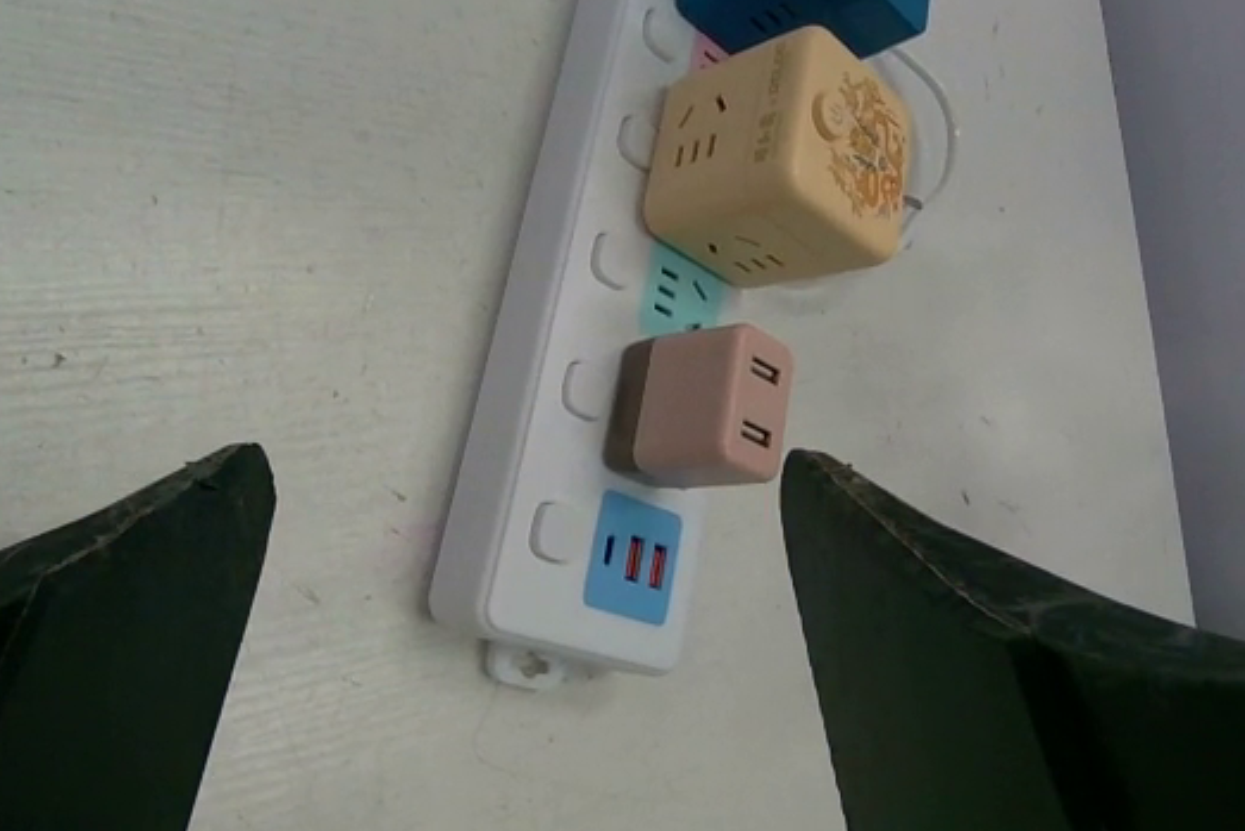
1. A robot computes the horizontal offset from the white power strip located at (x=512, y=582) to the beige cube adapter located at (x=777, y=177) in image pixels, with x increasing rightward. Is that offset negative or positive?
positive
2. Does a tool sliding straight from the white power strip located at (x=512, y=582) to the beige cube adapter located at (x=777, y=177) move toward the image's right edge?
yes
